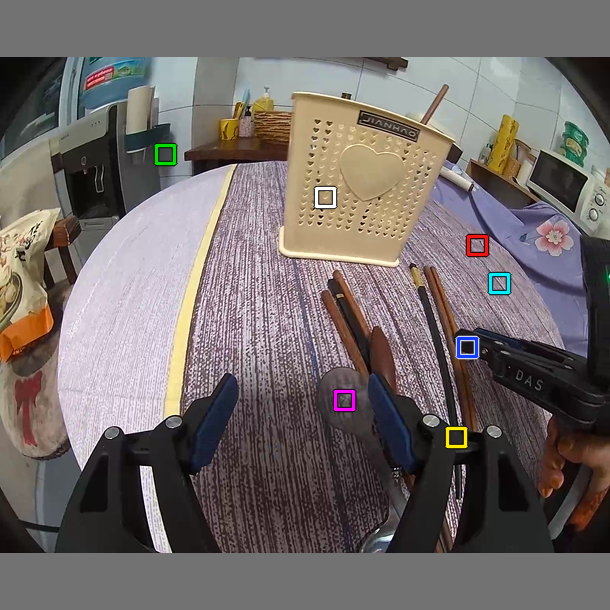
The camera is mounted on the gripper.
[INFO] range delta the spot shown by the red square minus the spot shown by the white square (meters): 0.18
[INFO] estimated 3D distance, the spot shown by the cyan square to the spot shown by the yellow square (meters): 0.36
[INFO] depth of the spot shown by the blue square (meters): 0.16
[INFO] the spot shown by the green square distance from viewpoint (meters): 0.65
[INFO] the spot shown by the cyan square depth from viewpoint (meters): 0.28
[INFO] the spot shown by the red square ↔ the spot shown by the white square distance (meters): 0.37
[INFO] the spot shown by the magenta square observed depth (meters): 0.14
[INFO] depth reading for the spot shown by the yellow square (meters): 0.06
